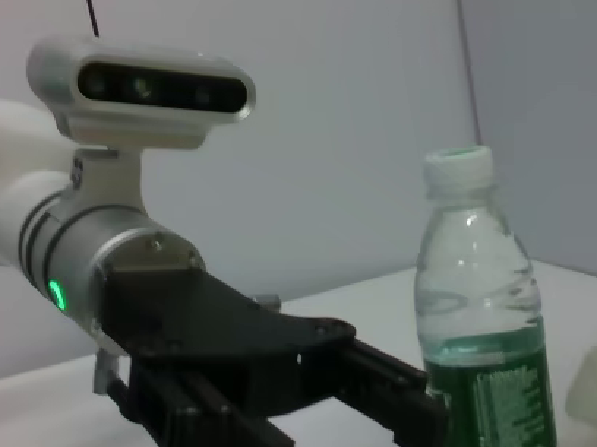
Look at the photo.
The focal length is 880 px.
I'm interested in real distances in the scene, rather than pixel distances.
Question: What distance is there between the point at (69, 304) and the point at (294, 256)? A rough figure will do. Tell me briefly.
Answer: About 50 centimeters.

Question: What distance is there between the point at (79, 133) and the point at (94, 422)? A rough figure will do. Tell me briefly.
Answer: About 31 centimeters.

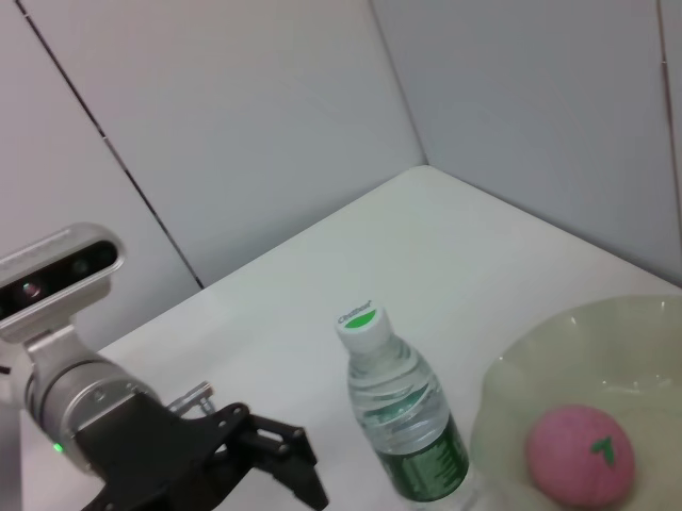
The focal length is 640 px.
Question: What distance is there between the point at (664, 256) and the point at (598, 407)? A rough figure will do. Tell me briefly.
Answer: About 16 centimeters.

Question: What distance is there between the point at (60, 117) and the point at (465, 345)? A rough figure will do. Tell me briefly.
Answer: About 50 centimeters.

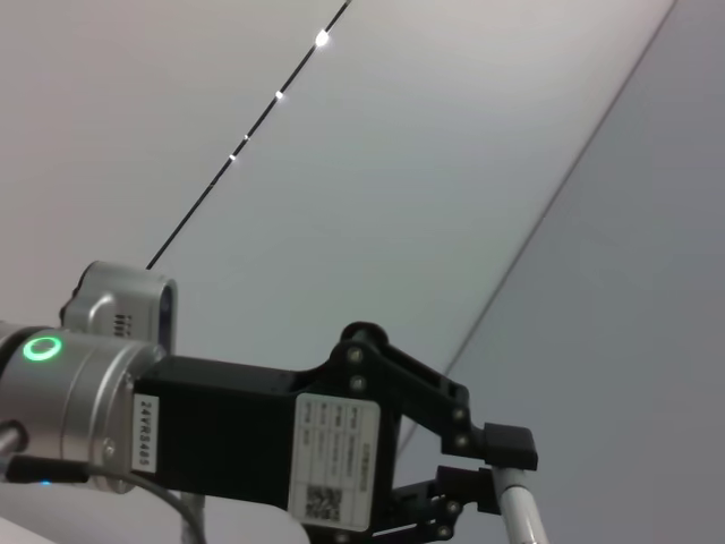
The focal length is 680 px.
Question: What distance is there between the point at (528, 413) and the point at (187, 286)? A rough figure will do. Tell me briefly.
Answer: About 37 centimeters.

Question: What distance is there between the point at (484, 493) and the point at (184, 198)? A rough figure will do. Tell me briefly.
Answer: About 51 centimeters.

